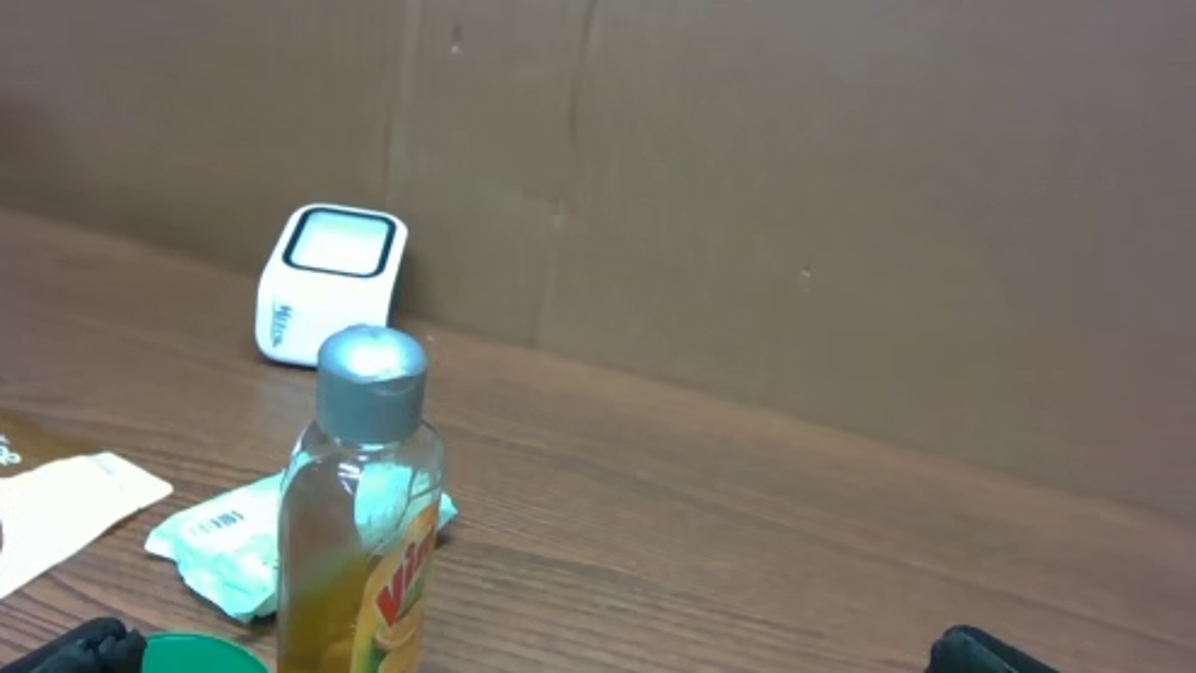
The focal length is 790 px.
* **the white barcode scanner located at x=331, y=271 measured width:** 8.8cm
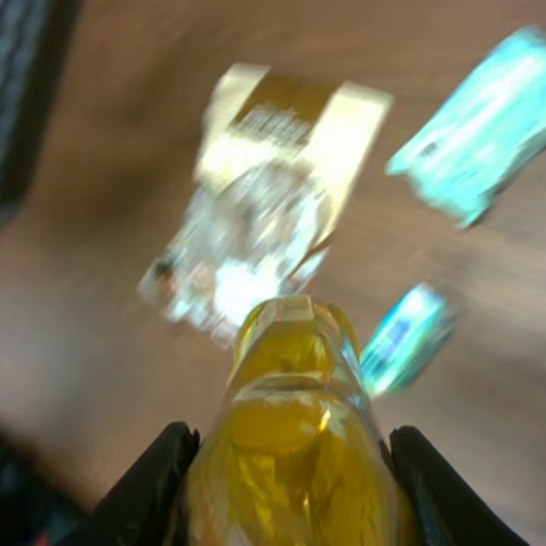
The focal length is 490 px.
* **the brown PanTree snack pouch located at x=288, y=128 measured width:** 12.2cm
